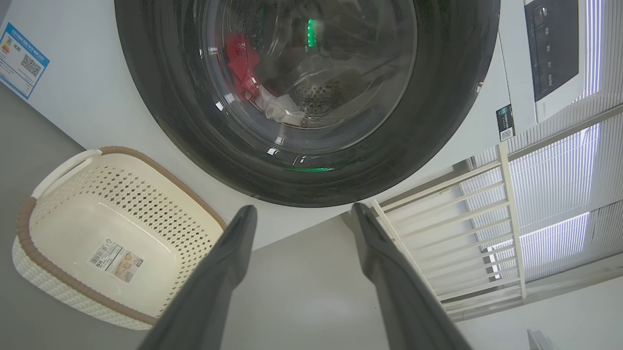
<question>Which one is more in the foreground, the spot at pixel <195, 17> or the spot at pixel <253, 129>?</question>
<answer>The spot at pixel <195, 17> is nearer the lens.</answer>
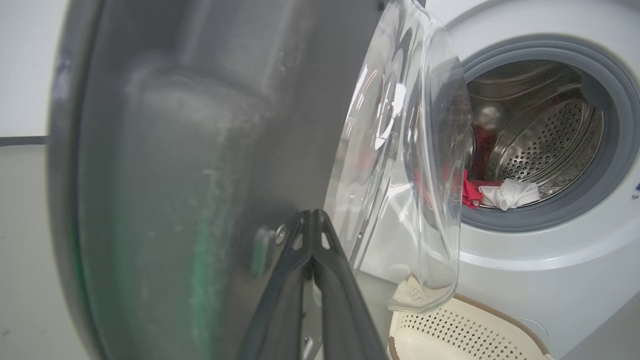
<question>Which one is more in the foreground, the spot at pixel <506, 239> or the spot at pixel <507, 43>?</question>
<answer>The spot at pixel <507, 43> is nearer the lens.</answer>
